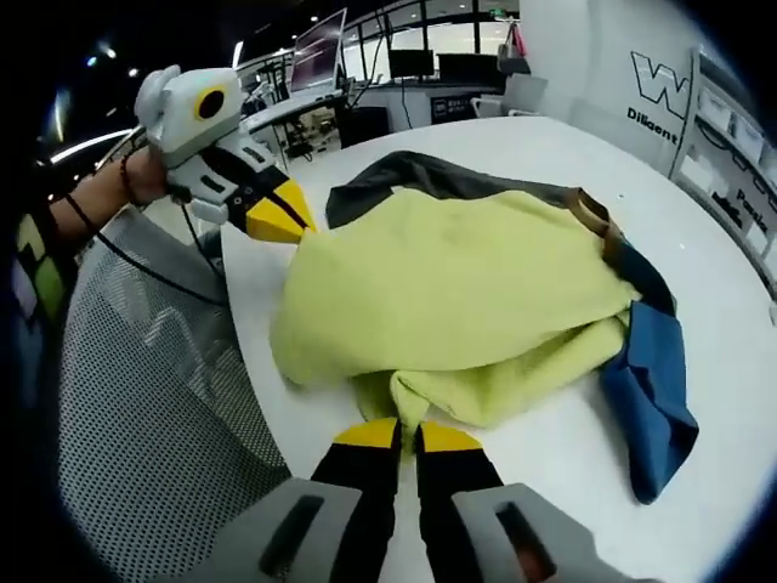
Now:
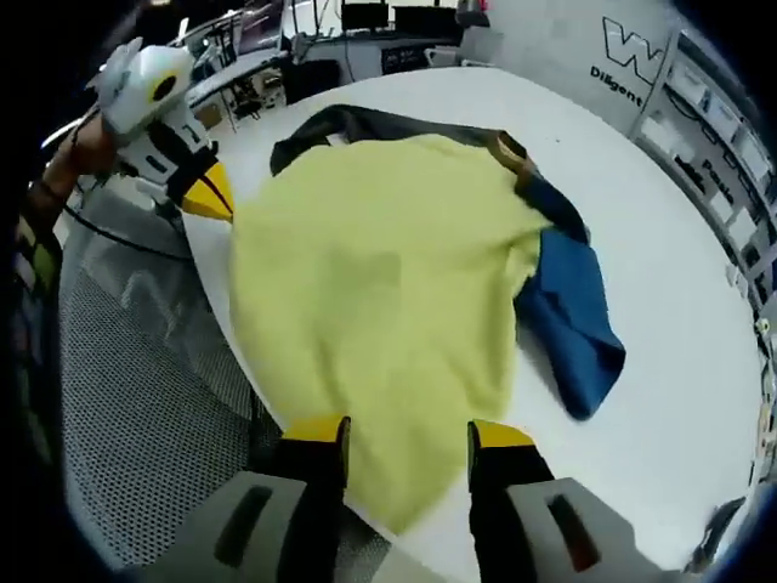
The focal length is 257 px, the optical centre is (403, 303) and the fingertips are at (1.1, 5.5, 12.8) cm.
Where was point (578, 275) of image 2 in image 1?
[665, 350]
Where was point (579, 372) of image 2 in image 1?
[652, 450]
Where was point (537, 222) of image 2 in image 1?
[627, 294]
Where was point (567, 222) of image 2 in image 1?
[656, 294]
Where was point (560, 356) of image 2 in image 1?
[637, 434]
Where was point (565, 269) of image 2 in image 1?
[653, 343]
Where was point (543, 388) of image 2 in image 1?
[614, 467]
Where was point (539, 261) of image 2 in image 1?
[628, 335]
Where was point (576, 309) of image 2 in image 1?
[660, 385]
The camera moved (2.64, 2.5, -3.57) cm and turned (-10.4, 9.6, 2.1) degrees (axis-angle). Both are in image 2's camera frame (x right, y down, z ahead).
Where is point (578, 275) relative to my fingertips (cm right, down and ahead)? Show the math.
Same point in image 1: (665, 350)
Lens distortion: too large to triangulate
Depth by eye ≈ 18.4 cm
Right of the camera ≈ 15.1 cm
Down from the camera ≈ -2.5 cm
Offset = (right, down, depth) − fingertips = (15.1, -2.5, 18.4) − (1.1, 5.5, 12.8) = (14.0, -8.0, 5.6) cm
Is that point where the fingertips would close? no
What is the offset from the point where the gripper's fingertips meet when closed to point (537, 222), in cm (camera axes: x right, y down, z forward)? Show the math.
Same point in image 1: (627, 294)
Lens distortion: too large to triangulate
Depth by eye ≈ 23.5 cm
Right of the camera ≈ 14.1 cm
Down from the camera ≈ -8.5 cm
Offset = (right, down, depth) − fingertips = (14.1, -8.5, 23.5) − (1.1, 5.5, 12.8) = (13.0, -14.0, 10.7) cm
Is that point where the fingertips would close? no
